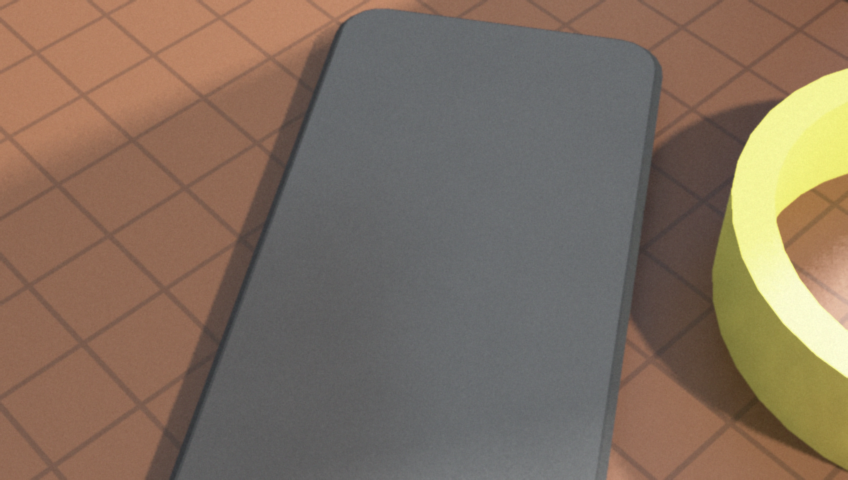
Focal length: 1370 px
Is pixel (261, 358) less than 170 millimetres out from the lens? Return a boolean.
False
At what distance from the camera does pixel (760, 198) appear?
About 258 millimetres
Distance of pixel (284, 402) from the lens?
About 248 millimetres
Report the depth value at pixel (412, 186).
About 282 millimetres
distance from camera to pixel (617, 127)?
About 292 millimetres
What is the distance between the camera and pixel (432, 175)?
About 284 millimetres
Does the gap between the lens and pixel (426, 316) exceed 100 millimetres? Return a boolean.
True
